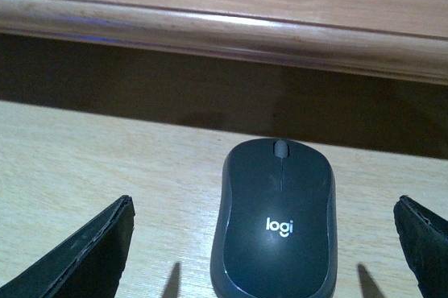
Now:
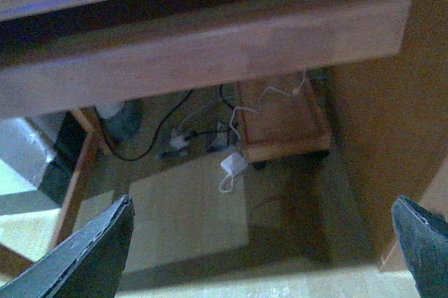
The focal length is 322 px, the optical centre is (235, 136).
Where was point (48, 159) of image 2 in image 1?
hidden
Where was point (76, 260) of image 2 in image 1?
on the gripper
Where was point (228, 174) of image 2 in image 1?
hidden
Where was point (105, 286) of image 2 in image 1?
on the gripper
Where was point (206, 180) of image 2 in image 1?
hidden
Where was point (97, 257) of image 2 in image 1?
on the gripper
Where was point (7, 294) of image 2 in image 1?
on the gripper
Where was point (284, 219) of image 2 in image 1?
hidden
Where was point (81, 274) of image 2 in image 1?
on the gripper
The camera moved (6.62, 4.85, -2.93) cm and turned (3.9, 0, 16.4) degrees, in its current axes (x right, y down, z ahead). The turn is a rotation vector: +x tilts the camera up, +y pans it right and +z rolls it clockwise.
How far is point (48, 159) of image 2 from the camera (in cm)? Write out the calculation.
Same point in image 1: hidden, so can't triangulate
Depth by eye ≈ 95.6 cm
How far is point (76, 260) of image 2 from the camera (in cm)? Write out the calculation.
Same point in image 1: it moves with the camera, so can't triangulate
Depth by eye ≈ 7.0 cm
